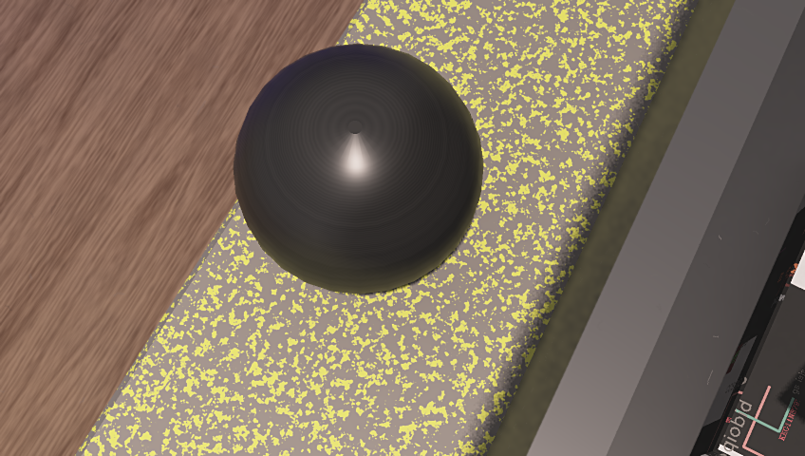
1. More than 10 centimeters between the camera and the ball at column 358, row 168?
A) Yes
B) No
A
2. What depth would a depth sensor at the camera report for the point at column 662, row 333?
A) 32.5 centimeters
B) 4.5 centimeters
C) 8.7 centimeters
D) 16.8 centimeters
A
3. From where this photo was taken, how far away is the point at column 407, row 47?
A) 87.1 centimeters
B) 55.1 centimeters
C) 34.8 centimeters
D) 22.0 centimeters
C
